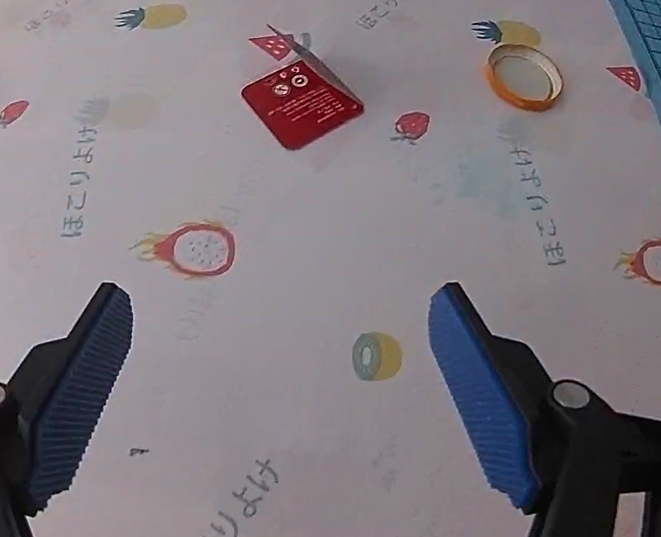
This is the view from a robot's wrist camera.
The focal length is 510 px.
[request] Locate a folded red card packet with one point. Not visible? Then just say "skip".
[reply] [302, 101]
